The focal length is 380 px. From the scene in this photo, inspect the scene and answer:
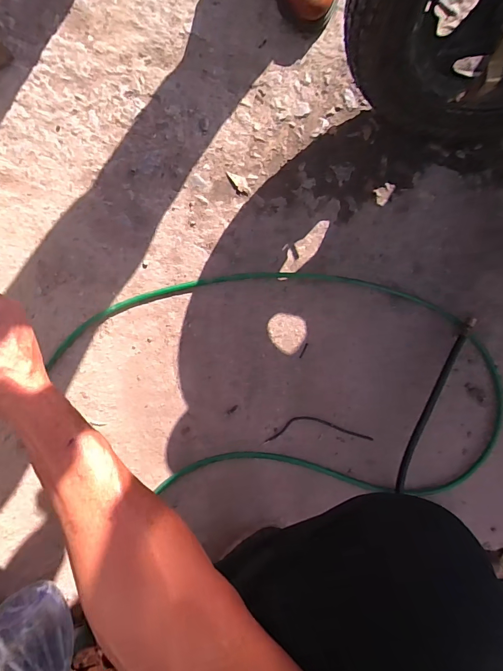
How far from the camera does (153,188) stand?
0.580 meters

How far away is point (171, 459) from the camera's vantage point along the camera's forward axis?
1.856 feet

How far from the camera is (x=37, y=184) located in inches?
22.28

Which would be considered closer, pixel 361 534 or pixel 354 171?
pixel 361 534

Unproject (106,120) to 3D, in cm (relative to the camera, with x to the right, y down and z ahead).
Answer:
(-21.7, -32.2, 57.6)

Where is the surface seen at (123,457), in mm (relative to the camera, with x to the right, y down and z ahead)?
(-184, 176, 555)

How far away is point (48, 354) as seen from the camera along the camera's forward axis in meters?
0.559

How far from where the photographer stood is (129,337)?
567mm

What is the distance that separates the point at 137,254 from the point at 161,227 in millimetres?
55

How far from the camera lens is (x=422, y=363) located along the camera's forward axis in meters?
0.577

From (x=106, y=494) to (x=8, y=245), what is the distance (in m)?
0.438

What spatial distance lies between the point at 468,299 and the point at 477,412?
176 mm

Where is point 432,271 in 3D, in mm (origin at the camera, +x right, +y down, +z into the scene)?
(284, -101, 603)

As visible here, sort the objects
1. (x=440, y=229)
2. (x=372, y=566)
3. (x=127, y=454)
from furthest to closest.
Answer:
(x=440, y=229), (x=127, y=454), (x=372, y=566)

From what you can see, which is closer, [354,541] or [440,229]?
[354,541]

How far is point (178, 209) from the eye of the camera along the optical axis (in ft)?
1.908

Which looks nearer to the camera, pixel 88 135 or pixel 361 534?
pixel 361 534

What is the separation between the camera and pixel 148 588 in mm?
257

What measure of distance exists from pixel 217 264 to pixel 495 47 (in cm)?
42.5

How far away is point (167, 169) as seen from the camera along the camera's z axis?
0.584 metres

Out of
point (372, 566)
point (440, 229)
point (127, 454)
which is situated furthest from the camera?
point (440, 229)

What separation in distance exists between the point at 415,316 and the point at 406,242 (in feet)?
0.391

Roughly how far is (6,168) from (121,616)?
23.33 inches
